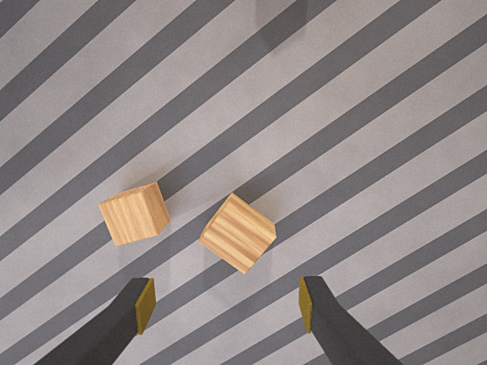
Suppose you drive the end effector forward by 30 mm. Would you still come up short of the cube at column 135, row 214?
Options: Yes | No
Answer: Yes
Does the TCP fall short of the point at column 290, row 53 after 60 mm along its heading?
Options: Yes | No
Answer: Yes
How far left/right must the TCP travel to sit in line with the cube at column 135, row 214?
Options: right by 65 mm | left by 65 mm
Answer: left by 65 mm
Quick one: is the point at column 181, row 337 leftward of the tool tip?
Options: No | Yes
Answer: Yes
how far ahead of the gripper tips is the block at column 238, row 233 along its axis
Options: 20 mm | 65 mm | 30 mm | 44 mm
Answer: 65 mm
How far does the hand need to go straight ahead to be even with the point at column 462, row 284?
Options: 159 mm | 85 mm
Answer: 85 mm
From the camera's perspective on the wrist, up or down to point at the cube at column 135, row 214?
Options: up | down
Answer: up
How far ahead along the tool axis is the point at column 181, row 337 from the TCP?
Options: 93 mm | 371 mm | 46 mm | 185 mm
Answer: 93 mm
